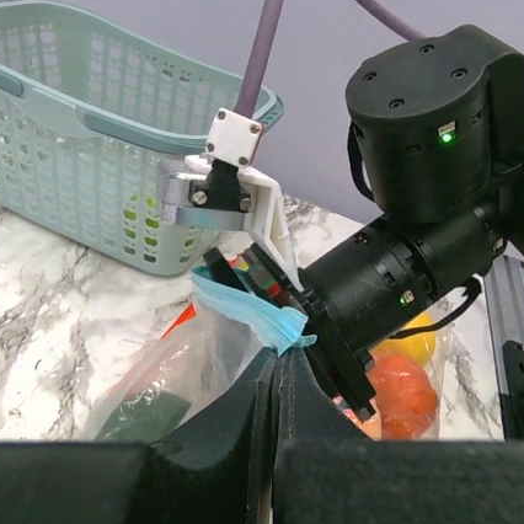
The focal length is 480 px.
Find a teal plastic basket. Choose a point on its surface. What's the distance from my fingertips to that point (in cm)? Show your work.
Where the fingertips would meet: pixel (278, 358), depth: about 14.9 cm
Teal plastic basket: pixel (89, 110), depth: about 38.0 cm
Forward = object depth - fingertip depth = 38.0 - 14.9 = 23.1 cm
Right of the fingertips: about -16.2 cm
Down from the fingertips: about -16.8 cm
Straight-line distance = sqrt(forward^2 + right^2 + down^2) = sqrt(23.1^2 + (-16.2)^2 + (-16.8)^2) = 32.8 cm
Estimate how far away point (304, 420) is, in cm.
8.8
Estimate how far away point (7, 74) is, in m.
0.383
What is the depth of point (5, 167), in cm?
46.4
